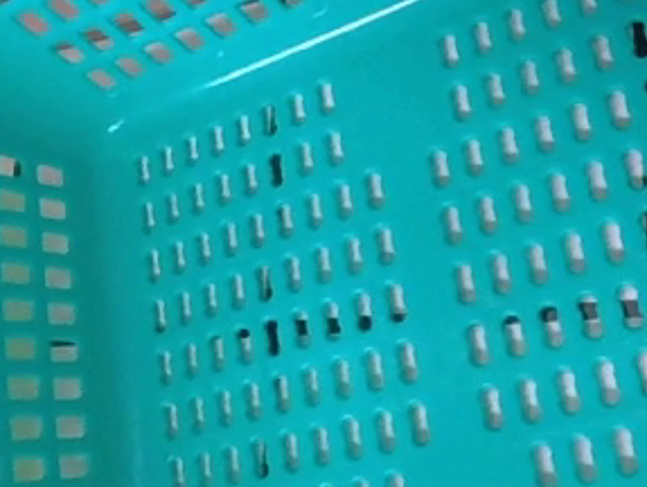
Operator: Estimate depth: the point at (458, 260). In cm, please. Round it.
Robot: 22 centimeters
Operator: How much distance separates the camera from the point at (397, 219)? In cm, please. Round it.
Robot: 23 centimeters
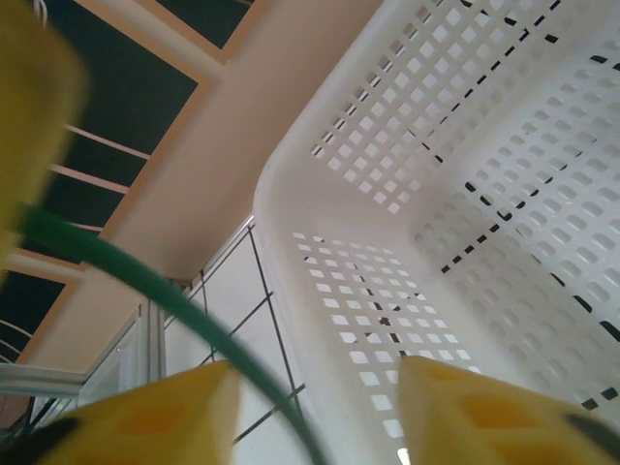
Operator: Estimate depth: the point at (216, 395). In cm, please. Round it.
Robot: 7 centimeters
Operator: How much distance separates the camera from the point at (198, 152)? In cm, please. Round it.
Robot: 45 centimeters
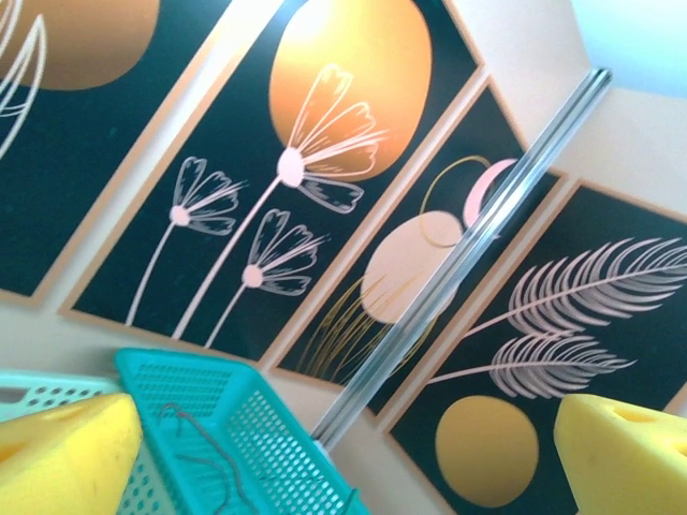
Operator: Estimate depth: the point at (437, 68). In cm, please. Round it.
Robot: 64 centimeters
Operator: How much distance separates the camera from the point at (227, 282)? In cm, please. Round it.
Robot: 61 centimeters
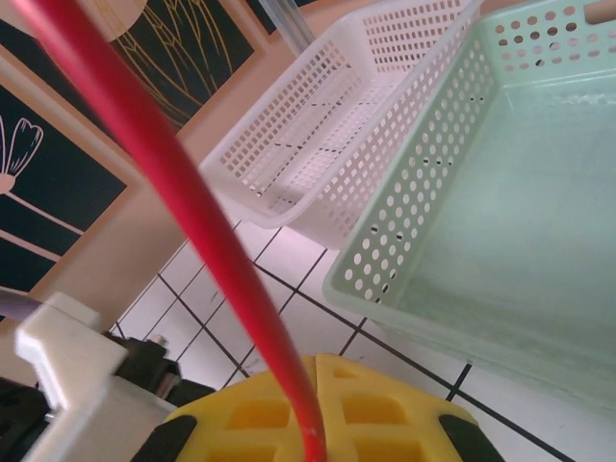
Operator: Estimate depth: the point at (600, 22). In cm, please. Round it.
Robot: 33 centimeters
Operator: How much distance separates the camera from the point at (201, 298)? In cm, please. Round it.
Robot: 52 centimeters
